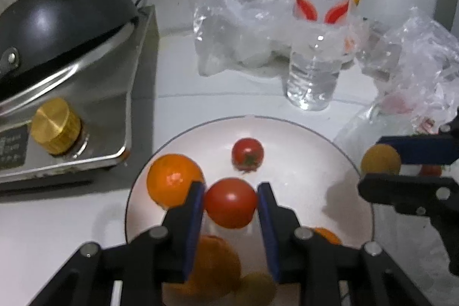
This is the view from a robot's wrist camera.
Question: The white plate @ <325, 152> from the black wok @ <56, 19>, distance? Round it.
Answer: 34 cm

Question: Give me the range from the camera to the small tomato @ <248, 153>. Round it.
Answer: 19 cm

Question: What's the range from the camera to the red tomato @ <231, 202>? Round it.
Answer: 11 cm

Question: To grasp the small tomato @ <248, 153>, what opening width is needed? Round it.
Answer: 3 cm

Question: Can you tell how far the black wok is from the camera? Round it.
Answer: 21 cm

